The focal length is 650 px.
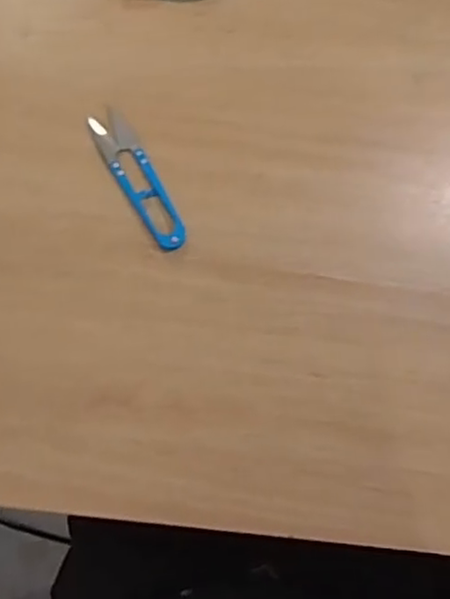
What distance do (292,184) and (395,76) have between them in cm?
12.2

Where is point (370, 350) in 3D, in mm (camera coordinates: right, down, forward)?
(105, 36, 479)

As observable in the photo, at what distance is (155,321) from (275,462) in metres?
0.13

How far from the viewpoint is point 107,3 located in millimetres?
487

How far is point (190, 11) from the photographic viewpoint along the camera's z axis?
19.35 inches

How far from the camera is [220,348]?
1.534 feet

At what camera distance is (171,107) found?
0.48 m

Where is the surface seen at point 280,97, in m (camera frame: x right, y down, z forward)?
(0.042, -0.154, 0.484)

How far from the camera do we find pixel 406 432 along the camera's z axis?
0.47 m

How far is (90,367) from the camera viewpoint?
46.7cm

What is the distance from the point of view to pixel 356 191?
48.4cm

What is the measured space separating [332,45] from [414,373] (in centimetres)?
25.7

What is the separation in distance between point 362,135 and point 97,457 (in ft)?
1.00

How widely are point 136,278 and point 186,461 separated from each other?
0.13 metres

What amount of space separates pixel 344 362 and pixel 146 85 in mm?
254

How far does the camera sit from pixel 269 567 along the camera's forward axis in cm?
50.8

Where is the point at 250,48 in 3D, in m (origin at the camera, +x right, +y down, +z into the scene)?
(0.020, -0.195, 0.491)

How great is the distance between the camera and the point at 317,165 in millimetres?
482
